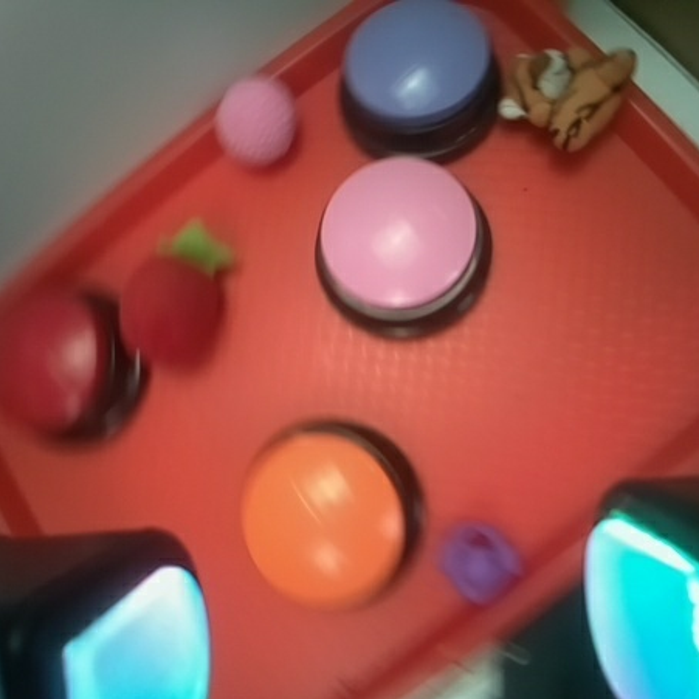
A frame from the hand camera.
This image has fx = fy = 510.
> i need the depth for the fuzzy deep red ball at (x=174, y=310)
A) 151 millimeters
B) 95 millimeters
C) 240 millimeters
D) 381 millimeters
C
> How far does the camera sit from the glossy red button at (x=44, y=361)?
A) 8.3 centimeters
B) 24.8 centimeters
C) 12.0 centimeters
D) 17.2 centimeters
B
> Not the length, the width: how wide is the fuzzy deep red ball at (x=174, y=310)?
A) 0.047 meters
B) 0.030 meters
A
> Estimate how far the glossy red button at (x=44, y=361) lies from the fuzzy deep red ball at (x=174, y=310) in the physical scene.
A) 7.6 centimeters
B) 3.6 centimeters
A
